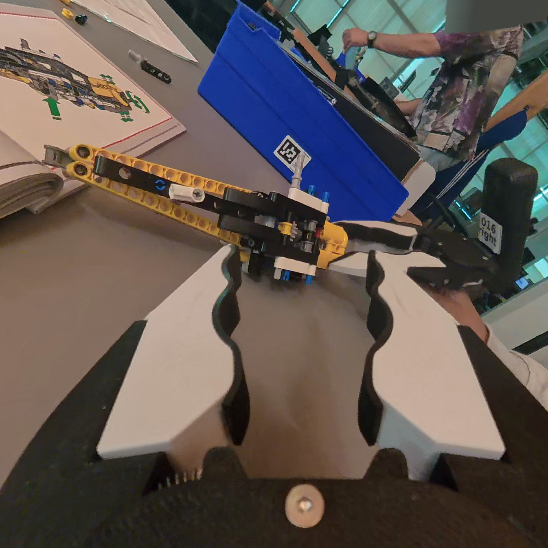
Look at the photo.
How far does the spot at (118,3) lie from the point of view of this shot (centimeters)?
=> 41.1
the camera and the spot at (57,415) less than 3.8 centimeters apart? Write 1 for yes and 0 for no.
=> 0
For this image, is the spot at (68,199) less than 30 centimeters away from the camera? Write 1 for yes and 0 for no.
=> 1
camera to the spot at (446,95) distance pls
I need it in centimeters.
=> 153.9
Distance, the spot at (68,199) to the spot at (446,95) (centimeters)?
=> 185.7
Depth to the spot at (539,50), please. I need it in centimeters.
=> 333.6
